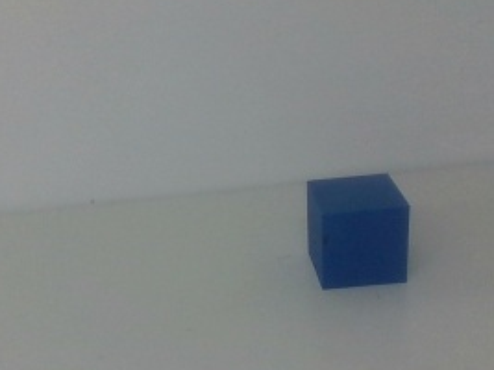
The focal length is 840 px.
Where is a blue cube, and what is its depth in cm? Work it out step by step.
Position in the image: (358, 206)
Opposite edges: (355, 176), (362, 283)
Size in the image = sqrt((362 - 355)**2 + (283 - 176)**2) = 107 px
Physical size ~ 6.7 cm
Depth = focal length * physical size / size in the image = 840 * 6.7 / 107 = 52.6 cm
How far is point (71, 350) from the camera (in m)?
0.464
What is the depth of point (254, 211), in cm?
60.4
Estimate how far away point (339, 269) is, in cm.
49.0
